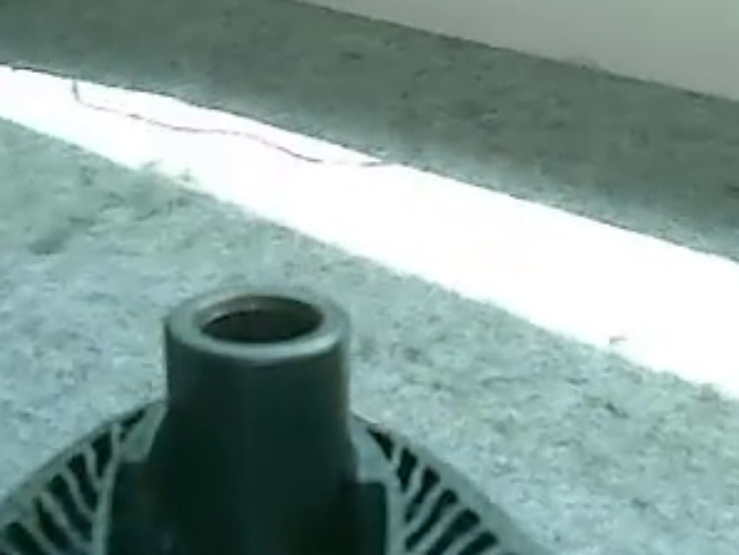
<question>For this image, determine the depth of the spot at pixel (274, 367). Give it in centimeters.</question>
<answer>10.8 cm</answer>
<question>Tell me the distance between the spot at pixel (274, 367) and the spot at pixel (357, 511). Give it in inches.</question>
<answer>0.7 in</answer>
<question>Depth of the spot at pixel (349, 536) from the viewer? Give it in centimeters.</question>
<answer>11.8 cm</answer>
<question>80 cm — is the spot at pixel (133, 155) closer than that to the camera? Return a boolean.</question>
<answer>true</answer>
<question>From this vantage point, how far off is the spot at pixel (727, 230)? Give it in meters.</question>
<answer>0.393 m</answer>
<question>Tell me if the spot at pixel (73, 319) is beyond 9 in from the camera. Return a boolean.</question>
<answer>true</answer>
